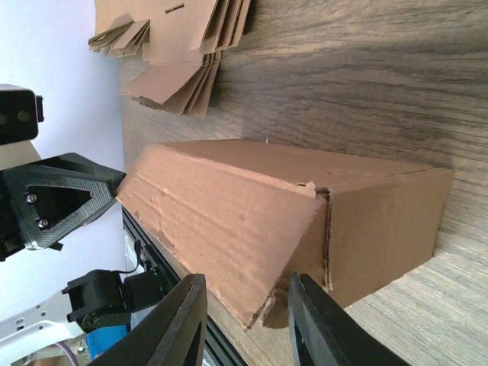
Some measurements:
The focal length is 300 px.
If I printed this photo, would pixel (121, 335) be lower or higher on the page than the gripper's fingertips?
lower

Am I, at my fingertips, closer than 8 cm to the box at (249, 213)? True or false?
true

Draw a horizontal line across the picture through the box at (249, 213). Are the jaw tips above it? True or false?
false

